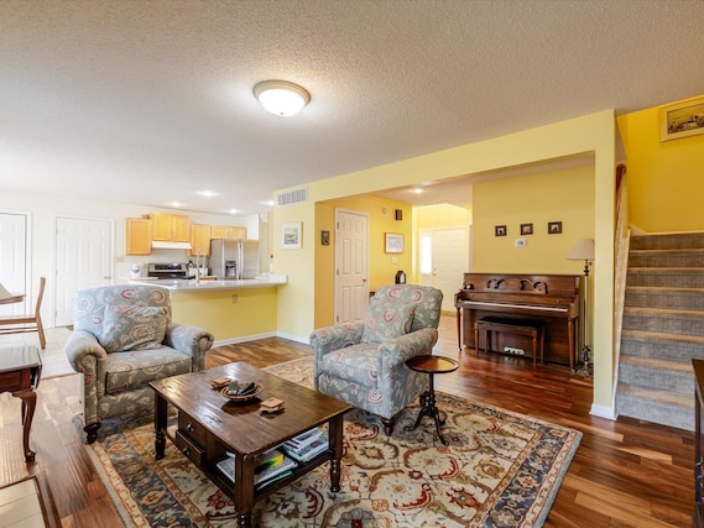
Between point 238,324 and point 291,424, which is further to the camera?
point 238,324

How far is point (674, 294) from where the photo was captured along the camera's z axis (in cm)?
299

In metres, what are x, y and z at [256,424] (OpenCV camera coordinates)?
(-0.43, 0.74, 1.55)

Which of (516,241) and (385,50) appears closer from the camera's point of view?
(385,50)

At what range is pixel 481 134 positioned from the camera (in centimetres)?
300

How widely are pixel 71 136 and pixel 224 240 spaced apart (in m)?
4.13

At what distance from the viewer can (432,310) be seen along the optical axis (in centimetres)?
278

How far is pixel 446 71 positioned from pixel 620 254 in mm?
2712

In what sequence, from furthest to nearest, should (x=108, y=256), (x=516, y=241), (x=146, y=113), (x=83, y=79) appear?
(x=108, y=256) > (x=516, y=241) > (x=146, y=113) > (x=83, y=79)

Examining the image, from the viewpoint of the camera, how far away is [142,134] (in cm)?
310

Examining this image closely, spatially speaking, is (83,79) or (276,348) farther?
(276,348)

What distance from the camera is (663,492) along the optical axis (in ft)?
5.50

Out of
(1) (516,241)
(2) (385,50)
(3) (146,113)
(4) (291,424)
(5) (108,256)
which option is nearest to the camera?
(4) (291,424)

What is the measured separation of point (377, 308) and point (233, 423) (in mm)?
1666

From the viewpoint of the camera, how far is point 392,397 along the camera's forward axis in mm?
2249

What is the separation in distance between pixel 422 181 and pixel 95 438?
3.49m

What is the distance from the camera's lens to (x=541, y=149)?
281 cm

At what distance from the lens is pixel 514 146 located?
2.97 m

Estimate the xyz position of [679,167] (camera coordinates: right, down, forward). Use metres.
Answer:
(4.08, -1.20, 4.03)

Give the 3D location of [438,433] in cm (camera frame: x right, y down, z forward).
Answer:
(57, 112, 219)

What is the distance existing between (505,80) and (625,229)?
2925 mm

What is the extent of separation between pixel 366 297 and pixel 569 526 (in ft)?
14.5

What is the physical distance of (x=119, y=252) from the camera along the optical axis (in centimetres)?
672
